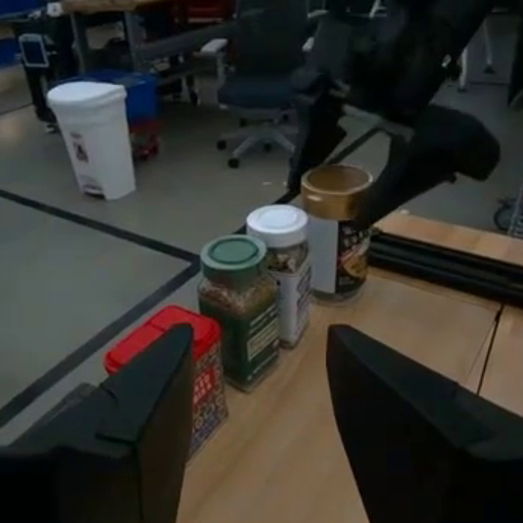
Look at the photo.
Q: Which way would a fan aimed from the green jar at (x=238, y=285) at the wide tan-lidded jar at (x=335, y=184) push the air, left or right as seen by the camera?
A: Right
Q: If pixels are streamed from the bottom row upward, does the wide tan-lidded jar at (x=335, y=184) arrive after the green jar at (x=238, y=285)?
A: Yes
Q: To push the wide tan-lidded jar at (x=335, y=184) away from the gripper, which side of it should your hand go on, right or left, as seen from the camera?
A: Left
